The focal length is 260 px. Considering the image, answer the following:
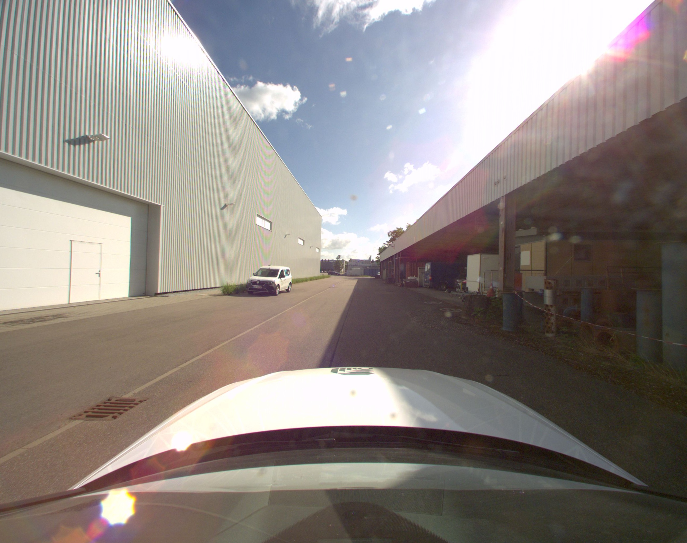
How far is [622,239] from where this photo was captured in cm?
889

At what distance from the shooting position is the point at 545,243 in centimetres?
907

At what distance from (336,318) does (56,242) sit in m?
10.0

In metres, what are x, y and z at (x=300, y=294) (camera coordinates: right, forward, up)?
(-3.21, 17.23, -1.62)

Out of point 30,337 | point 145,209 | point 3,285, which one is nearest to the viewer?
point 30,337

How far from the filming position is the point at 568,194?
11.9 m

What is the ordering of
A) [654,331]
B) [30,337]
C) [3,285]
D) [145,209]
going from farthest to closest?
[145,209] > [3,285] > [30,337] > [654,331]

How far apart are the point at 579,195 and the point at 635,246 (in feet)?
13.1

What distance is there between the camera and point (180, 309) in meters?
9.55

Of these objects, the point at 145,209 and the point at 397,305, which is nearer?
the point at 397,305

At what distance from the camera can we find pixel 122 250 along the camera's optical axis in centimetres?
1131

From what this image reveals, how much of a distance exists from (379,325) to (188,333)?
493cm

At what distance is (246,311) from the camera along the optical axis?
9672 millimetres

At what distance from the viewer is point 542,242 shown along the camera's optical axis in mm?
9221

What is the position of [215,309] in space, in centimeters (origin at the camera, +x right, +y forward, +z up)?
(-509, 985, -150)

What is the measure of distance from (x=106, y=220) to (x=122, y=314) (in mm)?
5137

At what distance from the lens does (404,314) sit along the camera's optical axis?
9.18 m

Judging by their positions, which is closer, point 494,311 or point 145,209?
point 494,311

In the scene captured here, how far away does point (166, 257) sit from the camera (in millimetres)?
12969

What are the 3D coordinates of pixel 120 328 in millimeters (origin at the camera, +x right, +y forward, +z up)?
(-5755, 6482, -1457)

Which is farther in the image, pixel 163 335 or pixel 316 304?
pixel 316 304

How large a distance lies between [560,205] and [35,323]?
2063 centimetres

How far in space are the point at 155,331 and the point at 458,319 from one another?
834 cm
